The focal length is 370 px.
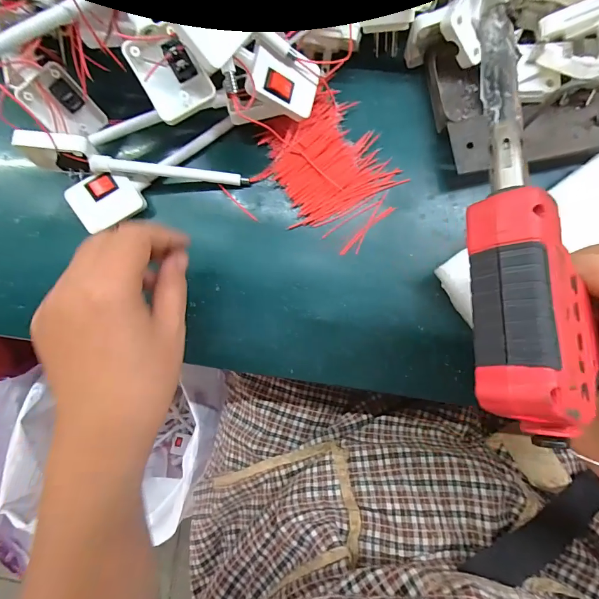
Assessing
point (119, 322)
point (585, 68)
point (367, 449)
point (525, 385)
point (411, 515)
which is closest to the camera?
point (525, 385)

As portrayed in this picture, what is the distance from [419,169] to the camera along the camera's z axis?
0.270 metres

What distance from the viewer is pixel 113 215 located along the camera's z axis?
275mm

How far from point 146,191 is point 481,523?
361 millimetres

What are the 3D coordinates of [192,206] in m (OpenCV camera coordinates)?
(-0.084, -0.073, 0.287)

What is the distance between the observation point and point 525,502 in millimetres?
276

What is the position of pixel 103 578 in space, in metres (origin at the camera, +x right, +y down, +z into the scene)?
(-0.112, 0.160, 0.210)

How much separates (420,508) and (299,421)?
12.3 centimetres

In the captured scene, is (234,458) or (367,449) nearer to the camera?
(367,449)

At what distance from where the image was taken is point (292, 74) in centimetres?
24.5

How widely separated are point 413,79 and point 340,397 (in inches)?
10.92

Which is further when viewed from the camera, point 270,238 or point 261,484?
point 261,484

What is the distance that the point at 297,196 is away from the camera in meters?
0.275

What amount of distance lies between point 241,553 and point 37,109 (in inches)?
14.75

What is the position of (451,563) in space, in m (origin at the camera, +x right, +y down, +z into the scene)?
(0.107, 0.185, 0.257)

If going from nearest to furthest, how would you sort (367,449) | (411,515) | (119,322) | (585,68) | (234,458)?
(119,322) < (585,68) < (411,515) < (367,449) < (234,458)

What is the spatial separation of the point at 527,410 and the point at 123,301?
18.1 centimetres

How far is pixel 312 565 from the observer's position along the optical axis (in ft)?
0.879

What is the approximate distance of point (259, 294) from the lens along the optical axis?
276mm

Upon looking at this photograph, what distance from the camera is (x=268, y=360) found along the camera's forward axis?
0.890 ft

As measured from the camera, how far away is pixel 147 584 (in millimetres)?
250

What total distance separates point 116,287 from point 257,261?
11.4 centimetres

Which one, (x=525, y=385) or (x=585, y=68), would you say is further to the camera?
(x=585, y=68)
